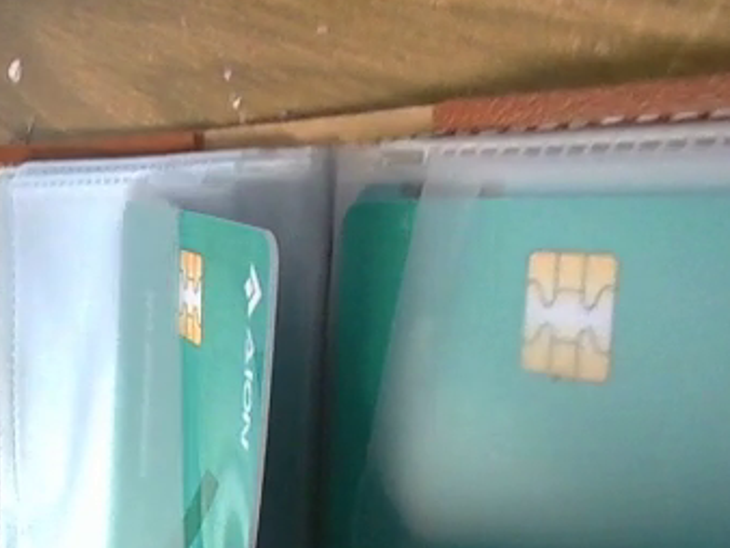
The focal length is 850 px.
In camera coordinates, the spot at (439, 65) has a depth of 9.9 cm.
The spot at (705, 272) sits 6.9 cm from the camera.
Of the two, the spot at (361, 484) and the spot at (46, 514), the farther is the spot at (46, 514).
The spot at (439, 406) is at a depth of 8.4 cm.
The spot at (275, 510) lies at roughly 9.2 cm from the camera.
